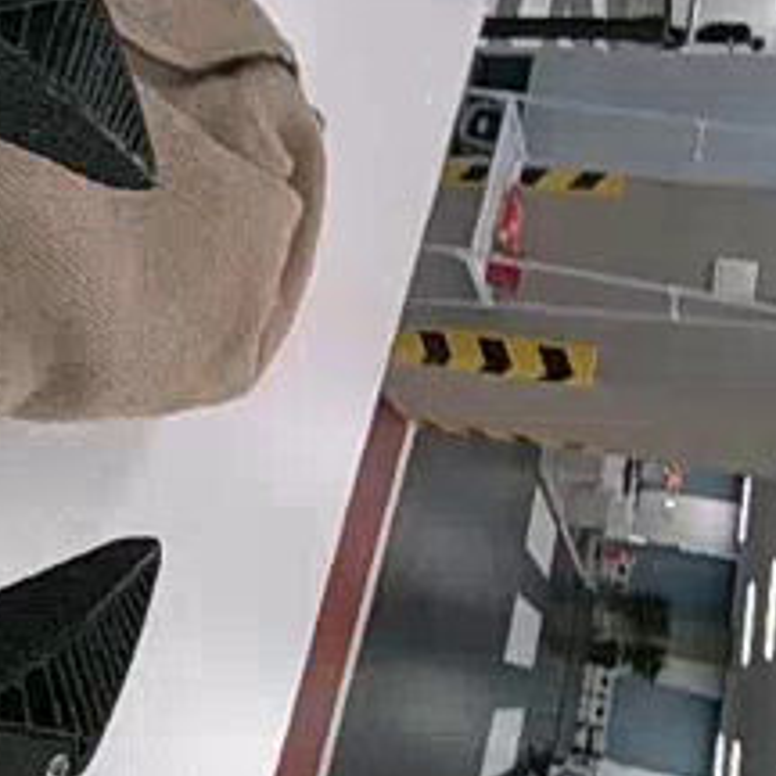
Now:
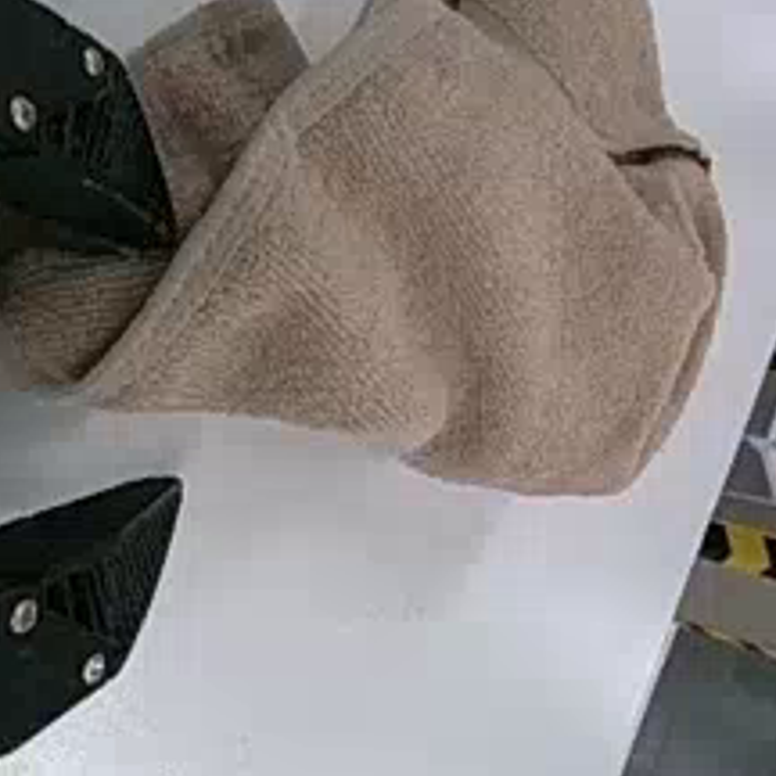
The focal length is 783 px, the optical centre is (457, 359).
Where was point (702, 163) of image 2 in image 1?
[289, 67]
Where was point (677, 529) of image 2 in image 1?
[355, 377]
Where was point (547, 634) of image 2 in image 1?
[232, 502]
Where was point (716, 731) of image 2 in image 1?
[459, 506]
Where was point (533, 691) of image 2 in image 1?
[227, 553]
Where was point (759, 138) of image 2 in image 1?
out of view
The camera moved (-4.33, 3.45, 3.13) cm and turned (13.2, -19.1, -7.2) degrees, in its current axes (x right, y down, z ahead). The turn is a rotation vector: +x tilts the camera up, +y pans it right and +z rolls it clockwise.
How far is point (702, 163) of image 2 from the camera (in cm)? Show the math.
Match in image 1: (289, 67)
Lens distortion: small
Corrected for the turn = (289, 67) rotated by (-13.2, 19.1, 7.2) degrees = (580, 261)
Disparity in x = 580 - 702 = -122 px
Pixels from centre = 580 - 457 = 123 px
Depth = (focal length × move right - pixels from centre × move ahead) / disparity = (783 × (-4.33) - 123 × 3.13) / (-122) = (-3390.39 - 384.99) / (-122) = -3775.38 / (-122) = 30.9 cm
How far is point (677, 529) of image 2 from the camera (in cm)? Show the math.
Match in image 1: (355, 377)
Lens distortion: small
Corrected for the turn = (355, 377) rotated by (-13.2, 19.1, 7.2) degrees = (607, 568)
Disparity in x = 607 - 677 = -70 px
Pixels from centre = 607 - 457 = 150 px
Depth = (focal length × move right - pixels from centre × move ahead) / disparity = (783 × (-4.33) - 150 × 3.13) / (-70) = (-3390.39 - 469.5) / (-70) = -3859.89 / (-70) = 55.1 cm
